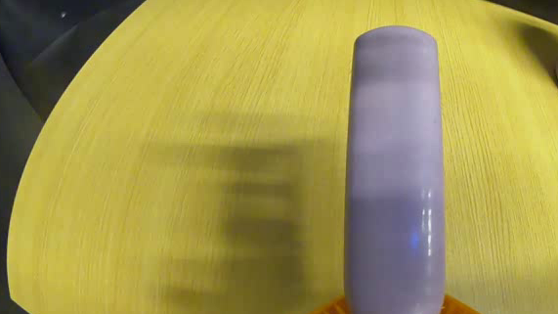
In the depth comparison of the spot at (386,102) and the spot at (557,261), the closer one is the spot at (386,102).
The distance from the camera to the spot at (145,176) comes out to 12.1 inches.
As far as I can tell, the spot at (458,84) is 14.1 inches from the camera.
